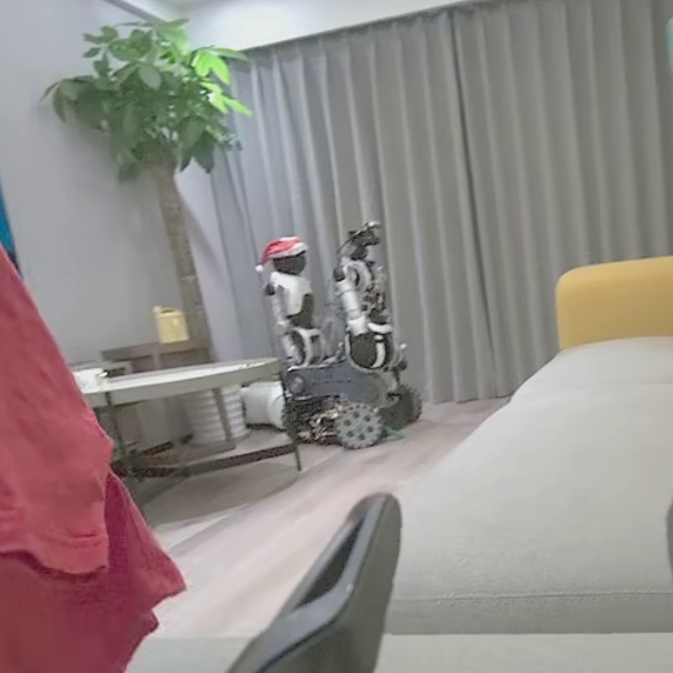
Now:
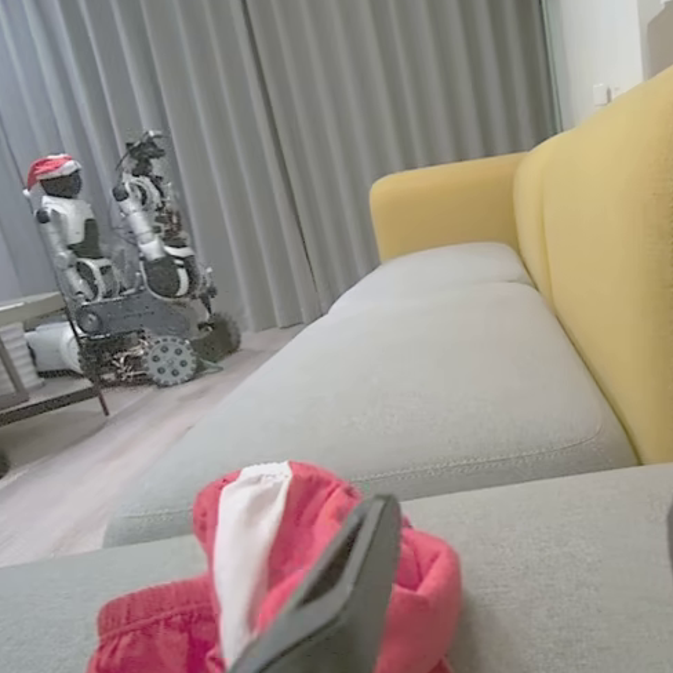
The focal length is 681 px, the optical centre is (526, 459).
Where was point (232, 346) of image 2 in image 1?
[413, 416]
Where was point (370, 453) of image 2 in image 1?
[570, 565]
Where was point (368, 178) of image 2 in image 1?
[556, 268]
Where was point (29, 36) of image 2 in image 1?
[280, 136]
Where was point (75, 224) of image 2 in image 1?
[295, 297]
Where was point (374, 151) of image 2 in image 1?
[563, 243]
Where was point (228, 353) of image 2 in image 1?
[408, 422]
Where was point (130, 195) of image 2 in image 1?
[346, 276]
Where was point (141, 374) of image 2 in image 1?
[332, 435]
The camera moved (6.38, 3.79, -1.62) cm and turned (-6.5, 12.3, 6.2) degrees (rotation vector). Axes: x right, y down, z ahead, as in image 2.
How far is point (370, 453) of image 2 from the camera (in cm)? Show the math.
Same point in image 1: (570, 565)
Lens distortion: small
With the camera's turn undone = (570, 565) rotated by (6.5, -12.3, -6.2) degrees = (430, 490)
Parallax in x = 430 - 370 = 60 px
Pixels from centre = 430 - 526 = -96 px
Depth = (focal length · move right - pixels from centre · move ahead) / parallax = (681 · 6.38 - (-96) · (-1.62)) / 60 = (4344.78 - 155.52) / 60 = 4189.26 / 60 = 69.8 cm
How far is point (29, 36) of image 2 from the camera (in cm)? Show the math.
Same point in image 1: (280, 136)
Lens distortion: too large to triangulate
Depth ≈ 320.2 cm
